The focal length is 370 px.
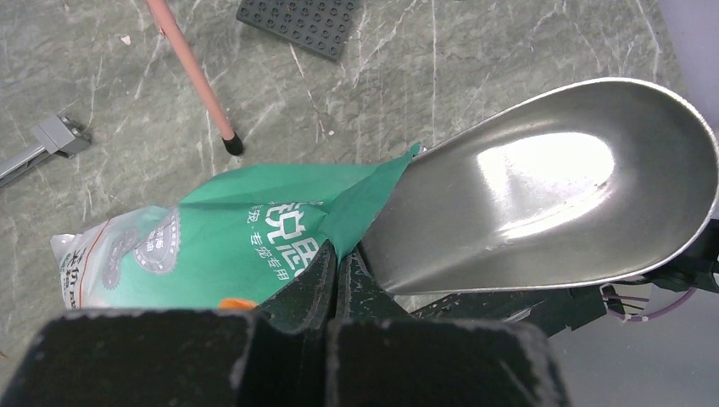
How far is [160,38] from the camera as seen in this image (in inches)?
16.85

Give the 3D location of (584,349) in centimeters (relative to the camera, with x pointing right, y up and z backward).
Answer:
(33.0, -21.0, -52.9)

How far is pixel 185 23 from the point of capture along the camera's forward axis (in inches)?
17.11

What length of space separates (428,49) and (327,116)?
172 millimetres

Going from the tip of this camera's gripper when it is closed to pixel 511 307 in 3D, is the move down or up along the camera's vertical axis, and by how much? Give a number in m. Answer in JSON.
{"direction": "down", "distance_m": 0.124}

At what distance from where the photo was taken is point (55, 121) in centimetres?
37.3

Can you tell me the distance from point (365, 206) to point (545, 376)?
0.13 m

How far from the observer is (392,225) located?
0.596 feet

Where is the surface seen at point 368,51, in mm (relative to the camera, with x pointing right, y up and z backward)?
(13, 204, -482)

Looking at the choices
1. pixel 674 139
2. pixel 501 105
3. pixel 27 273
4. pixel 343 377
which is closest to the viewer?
pixel 343 377

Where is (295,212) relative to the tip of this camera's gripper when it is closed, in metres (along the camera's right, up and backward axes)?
(-0.022, 0.014, -0.017)

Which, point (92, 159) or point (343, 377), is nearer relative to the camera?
point (343, 377)

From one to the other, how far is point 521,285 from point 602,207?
0.05 metres

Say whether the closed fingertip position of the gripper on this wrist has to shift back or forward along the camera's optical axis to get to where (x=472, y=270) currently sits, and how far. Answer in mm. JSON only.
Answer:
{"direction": "forward", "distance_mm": 28}

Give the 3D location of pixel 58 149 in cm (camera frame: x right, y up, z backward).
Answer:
(-31.0, 5.8, -37.4)

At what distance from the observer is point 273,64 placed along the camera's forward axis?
45.5cm

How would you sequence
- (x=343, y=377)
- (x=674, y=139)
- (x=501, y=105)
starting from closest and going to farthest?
(x=343, y=377) → (x=674, y=139) → (x=501, y=105)

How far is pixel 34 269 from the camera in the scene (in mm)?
391

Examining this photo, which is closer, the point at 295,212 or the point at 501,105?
the point at 295,212

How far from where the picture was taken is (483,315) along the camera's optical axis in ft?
1.64

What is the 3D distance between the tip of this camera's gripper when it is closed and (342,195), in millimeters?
33

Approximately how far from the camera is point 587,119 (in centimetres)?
16.2

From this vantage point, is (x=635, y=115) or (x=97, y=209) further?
(x=97, y=209)

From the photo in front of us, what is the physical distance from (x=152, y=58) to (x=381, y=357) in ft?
1.64

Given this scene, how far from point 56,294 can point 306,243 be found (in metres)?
0.39

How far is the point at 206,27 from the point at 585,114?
435 millimetres

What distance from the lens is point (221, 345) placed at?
0.03m
